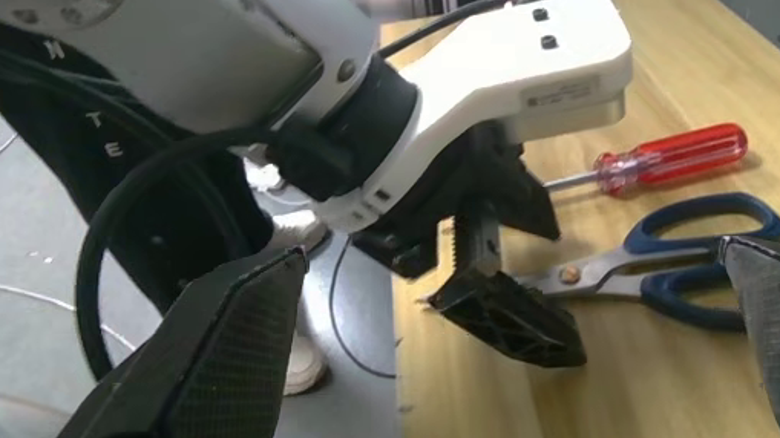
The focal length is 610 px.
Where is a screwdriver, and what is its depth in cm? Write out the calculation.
Location: (694, 150)
Opposite edges: (641, 144), (651, 182)
Span in the image = sqrt((651 - 641)**2 + (182 - 144)**2) = 39 px
Physical span ~ 2.1 cm
Depth = focal length * physical span / span in the image = 610 * 2.1 / 39 = 32.8 cm
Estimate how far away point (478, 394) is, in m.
0.240
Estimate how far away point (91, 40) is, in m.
0.157
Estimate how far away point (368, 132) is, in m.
0.188
